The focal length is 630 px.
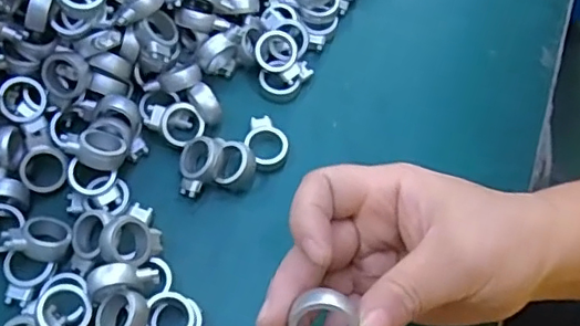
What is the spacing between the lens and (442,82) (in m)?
0.408

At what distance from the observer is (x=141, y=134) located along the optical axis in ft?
1.193

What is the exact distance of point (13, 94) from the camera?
1.140 ft

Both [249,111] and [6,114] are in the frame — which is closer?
[6,114]

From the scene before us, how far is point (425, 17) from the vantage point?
1.412 feet

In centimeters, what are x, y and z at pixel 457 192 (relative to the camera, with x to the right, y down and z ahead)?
(7.2, 1.3, 27.3)

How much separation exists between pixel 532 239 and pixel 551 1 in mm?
239

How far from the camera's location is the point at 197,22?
36.9 cm

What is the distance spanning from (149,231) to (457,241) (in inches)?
6.23

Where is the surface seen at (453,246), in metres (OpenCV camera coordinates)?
(0.065, 0.033, 0.253)

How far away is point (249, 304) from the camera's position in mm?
329

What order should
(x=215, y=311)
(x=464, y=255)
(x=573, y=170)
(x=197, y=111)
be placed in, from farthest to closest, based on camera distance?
(x=573, y=170) → (x=197, y=111) → (x=215, y=311) → (x=464, y=255)

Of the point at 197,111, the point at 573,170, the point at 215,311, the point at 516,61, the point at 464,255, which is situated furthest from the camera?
the point at 573,170

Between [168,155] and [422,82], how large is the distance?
168 millimetres

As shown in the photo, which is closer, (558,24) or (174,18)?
(174,18)

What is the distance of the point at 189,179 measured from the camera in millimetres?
348

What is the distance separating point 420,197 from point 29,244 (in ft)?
0.636

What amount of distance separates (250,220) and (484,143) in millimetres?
150

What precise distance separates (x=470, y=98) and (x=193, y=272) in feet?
0.673

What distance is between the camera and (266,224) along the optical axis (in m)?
0.352

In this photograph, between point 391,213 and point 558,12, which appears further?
point 558,12

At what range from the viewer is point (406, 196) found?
0.883ft

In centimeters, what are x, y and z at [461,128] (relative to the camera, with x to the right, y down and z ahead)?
(10.5, -2.1, 39.0)
